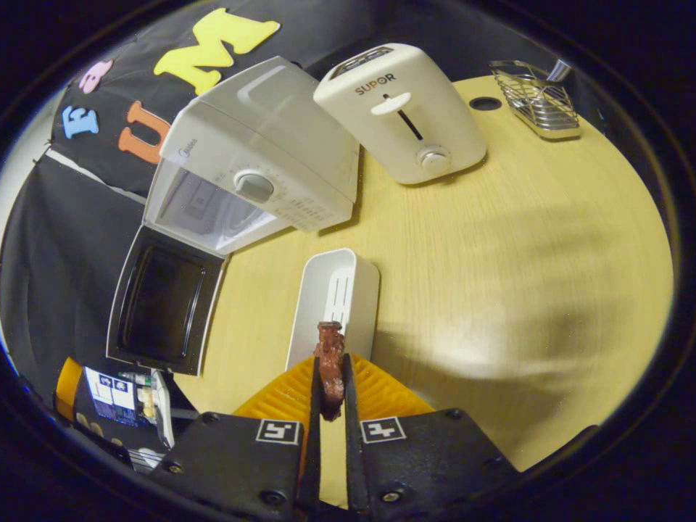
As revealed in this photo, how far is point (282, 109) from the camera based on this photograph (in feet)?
0.655

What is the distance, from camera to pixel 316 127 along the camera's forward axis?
242 millimetres

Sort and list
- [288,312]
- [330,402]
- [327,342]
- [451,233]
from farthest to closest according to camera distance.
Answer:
[288,312], [451,233], [327,342], [330,402]

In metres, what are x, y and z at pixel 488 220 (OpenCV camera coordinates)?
(0.130, -0.042, 0.184)

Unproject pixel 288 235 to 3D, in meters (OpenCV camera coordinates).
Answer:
(-0.098, -0.049, 0.377)

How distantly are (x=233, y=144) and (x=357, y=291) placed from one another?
0.180 m

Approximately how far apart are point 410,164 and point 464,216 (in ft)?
0.257

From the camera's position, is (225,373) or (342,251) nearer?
(342,251)

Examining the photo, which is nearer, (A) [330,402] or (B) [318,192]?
(A) [330,402]

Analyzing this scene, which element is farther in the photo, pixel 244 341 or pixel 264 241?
pixel 264 241

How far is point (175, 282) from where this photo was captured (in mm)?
402

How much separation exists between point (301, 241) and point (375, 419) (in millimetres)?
307

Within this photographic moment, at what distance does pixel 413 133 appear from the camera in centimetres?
17.2

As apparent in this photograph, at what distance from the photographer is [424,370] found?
164 millimetres

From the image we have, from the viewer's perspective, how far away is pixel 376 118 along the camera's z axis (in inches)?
6.47

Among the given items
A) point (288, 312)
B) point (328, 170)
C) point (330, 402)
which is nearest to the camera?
point (330, 402)

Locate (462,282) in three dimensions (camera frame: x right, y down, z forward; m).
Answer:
(0.097, 0.020, 0.179)

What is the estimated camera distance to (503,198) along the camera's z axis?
0.180 meters

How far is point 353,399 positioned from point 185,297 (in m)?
0.487

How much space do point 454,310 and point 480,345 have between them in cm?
4.1

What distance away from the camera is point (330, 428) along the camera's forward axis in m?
0.176

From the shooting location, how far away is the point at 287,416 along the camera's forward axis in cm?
6.9

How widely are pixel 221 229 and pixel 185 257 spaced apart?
0.383 ft
